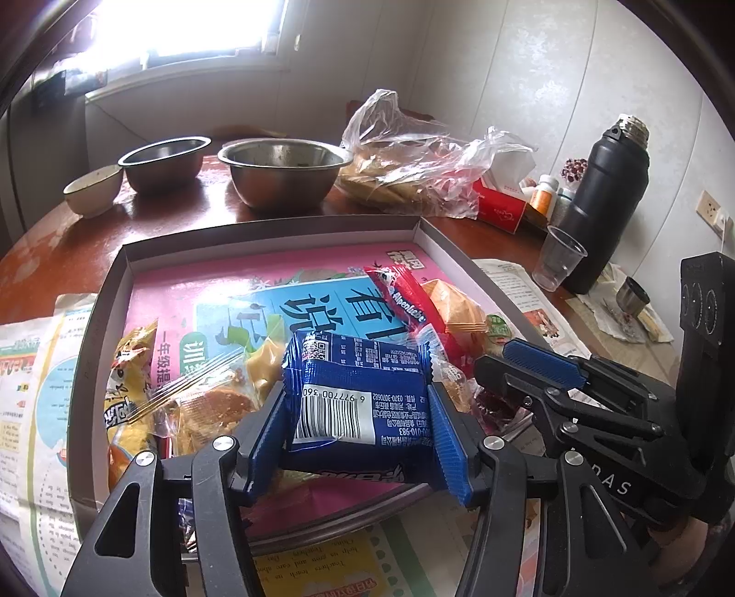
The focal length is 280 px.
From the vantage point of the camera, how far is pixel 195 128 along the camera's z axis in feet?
2.755

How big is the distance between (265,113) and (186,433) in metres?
1.297

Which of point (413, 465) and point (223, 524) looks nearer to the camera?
point (223, 524)

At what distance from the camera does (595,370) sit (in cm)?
12.6

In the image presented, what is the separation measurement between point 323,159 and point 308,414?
36.9 centimetres

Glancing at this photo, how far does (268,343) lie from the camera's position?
0.428 feet

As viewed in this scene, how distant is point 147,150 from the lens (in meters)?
0.330

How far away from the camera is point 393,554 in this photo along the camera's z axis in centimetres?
10.4

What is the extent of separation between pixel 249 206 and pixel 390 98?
227 millimetres

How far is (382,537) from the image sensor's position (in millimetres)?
111

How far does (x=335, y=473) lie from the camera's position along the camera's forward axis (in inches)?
3.63

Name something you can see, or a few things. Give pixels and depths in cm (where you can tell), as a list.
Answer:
- round wooden table (69,248)
- shallow grey box lid (115,294)
- black flask (602,198)
- yellow packet (131,368): 11.0 cm
- blue foil biscuit pack (359,395): 10.1 cm

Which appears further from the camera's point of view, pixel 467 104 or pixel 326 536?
pixel 467 104

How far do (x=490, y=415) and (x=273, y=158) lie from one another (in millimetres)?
414

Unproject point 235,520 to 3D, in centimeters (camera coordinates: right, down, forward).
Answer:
(-2.9, 4.7, 4.8)

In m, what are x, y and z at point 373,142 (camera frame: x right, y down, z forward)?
(0.016, -0.234, 0.335)

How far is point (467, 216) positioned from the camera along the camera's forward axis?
1.297ft

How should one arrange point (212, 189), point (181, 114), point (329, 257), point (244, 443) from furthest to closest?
1. point (181, 114)
2. point (212, 189)
3. point (329, 257)
4. point (244, 443)
